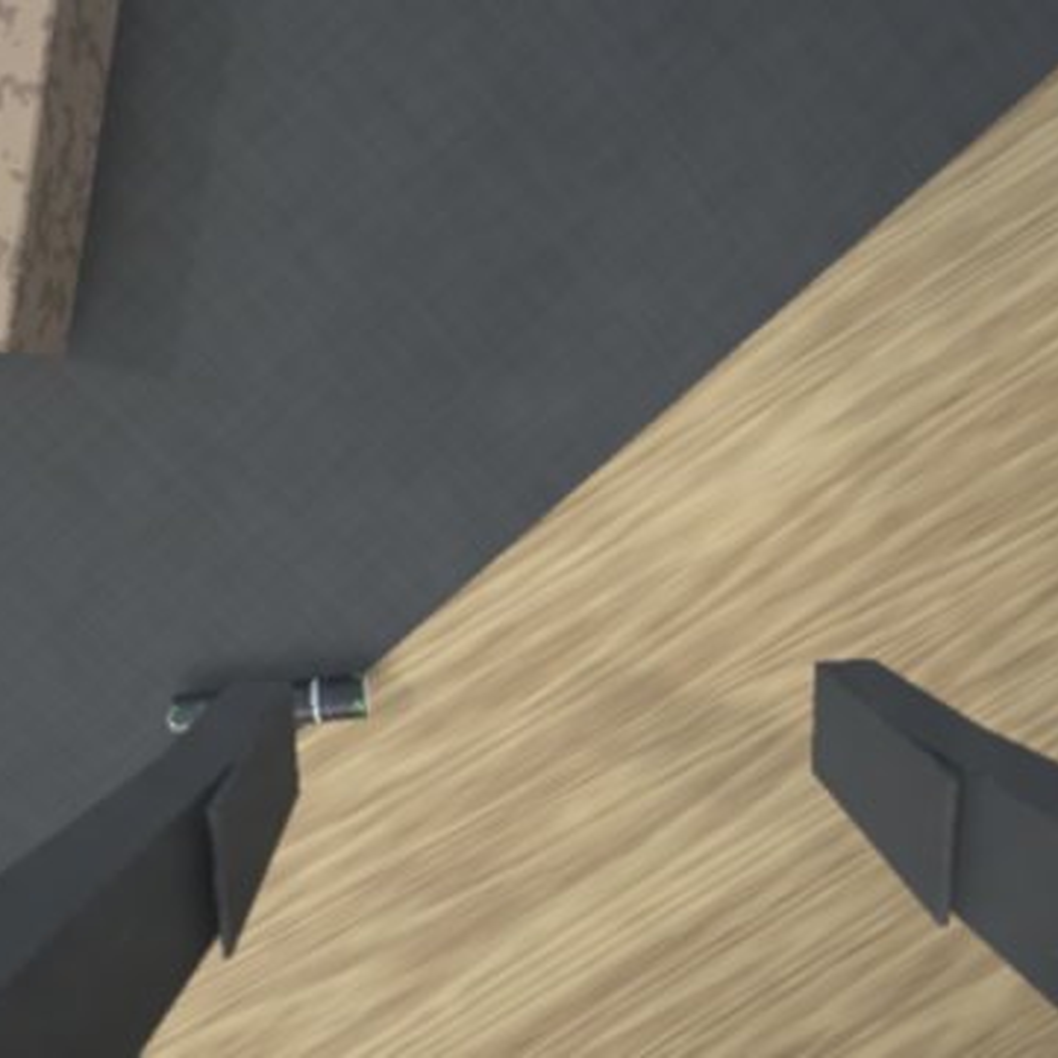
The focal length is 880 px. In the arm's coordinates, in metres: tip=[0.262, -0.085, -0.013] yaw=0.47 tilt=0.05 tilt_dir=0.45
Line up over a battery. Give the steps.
Battery: at (310, 700)
Where the gripper would land: (512, 607)
Offset right in the image ~ -0.048 m
Offset up in the image ~ -0.016 m
Image right, in the arm's axes = (cos(yaw), sin(yaw)) = (cos(0.47), sin(0.47)) = (0.892, 0.453)
Image up, in the arm's axes = (-sin(yaw), cos(yaw)) = (-0.453, 0.892)
Move = offset right * image right + offset up * image up = -0.048 * (0.892, 0.453) + (-0.016) * (-0.453, 0.892) = (-0.036, -0.036) m
New position = tip + move = (0.262, -0.085) + (-0.036, -0.036) = (0.226, -0.121) m
Distance to move = sqrt((-0.036)**2 + (-0.036)**2) = 0.051 m
Lined up before the move (within 0.02 m)? 0.051 >= 0.02, so no
